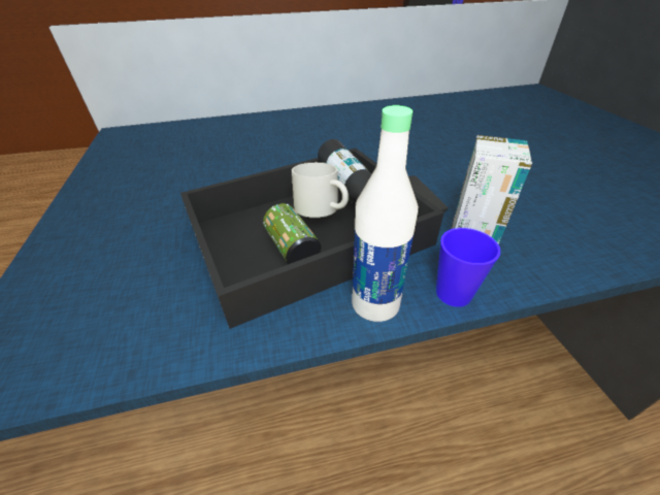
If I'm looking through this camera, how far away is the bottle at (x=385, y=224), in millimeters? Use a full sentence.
The distance from the camera to the bottle at (x=385, y=224) is 391 millimeters.
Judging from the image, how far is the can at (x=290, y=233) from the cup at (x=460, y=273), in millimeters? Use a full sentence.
Going straight from the can at (x=290, y=233) to the cup at (x=460, y=273) covers 275 millimeters.
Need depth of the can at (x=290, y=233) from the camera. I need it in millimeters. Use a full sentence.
From the viewpoint of this photo, the can at (x=290, y=233) is 570 millimeters away.
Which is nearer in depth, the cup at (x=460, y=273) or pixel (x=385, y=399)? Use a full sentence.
From the camera's viewpoint, the closer of the cup at (x=460, y=273) and pixel (x=385, y=399) is the cup at (x=460, y=273).
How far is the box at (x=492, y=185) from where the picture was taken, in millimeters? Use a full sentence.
Seen from the camera, the box at (x=492, y=185) lies at a depth of 500 millimeters.
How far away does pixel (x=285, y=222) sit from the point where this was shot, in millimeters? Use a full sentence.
Seen from the camera, pixel (x=285, y=222) lies at a depth of 592 millimeters.
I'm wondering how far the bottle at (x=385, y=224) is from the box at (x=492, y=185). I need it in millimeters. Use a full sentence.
The segment joining the box at (x=492, y=185) and the bottle at (x=385, y=224) has a length of 217 millimeters.
